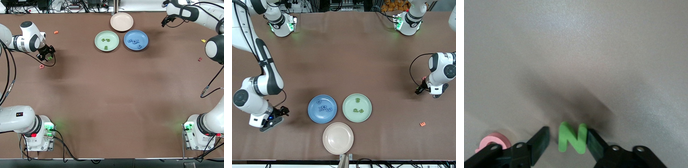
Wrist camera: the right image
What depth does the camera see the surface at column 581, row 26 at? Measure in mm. about 129 mm
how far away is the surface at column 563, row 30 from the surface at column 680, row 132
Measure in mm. about 158 mm
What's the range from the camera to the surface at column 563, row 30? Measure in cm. about 13.1 cm
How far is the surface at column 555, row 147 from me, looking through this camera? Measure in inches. about 6.1 in
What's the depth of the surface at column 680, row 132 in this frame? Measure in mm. about 141 mm
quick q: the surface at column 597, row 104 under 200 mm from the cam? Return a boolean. true
